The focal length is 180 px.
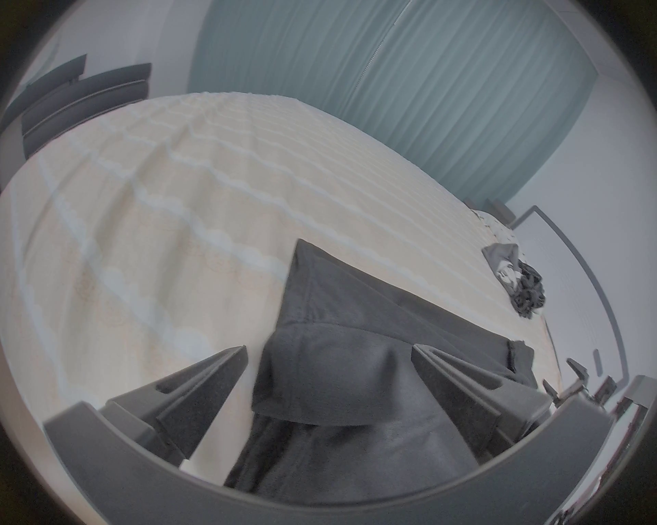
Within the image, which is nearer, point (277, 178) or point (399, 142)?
point (277, 178)

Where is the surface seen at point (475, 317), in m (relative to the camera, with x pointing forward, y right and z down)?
(0.238, 0.251, 0.092)

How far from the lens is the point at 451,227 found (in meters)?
0.469

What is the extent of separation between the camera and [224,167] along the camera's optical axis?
17.7cm

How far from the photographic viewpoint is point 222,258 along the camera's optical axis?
0.121 metres

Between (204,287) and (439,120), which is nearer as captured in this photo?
(204,287)

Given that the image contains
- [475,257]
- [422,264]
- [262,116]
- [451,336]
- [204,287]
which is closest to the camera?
[204,287]

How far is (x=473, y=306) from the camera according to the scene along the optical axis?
25.5 centimetres

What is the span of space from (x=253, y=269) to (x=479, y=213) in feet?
5.127

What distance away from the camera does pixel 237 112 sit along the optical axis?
1.057ft

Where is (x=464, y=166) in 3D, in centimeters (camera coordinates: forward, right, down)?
(114.3, 114.7, -80.1)

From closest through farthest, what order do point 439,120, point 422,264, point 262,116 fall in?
point 422,264
point 262,116
point 439,120

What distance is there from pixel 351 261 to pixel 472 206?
1.777 m

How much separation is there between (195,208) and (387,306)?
0.629ft

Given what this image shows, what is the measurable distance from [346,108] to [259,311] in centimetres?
153.8

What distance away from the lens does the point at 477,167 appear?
111.2 cm

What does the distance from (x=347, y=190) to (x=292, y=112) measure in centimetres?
52.5

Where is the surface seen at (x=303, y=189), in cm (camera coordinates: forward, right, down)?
(22.7, -3.1, -9.8)

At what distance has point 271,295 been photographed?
12.4 centimetres

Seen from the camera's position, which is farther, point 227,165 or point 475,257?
point 475,257

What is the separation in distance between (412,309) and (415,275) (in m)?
0.061

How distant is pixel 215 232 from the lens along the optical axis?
12.9cm

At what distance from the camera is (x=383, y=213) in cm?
28.6
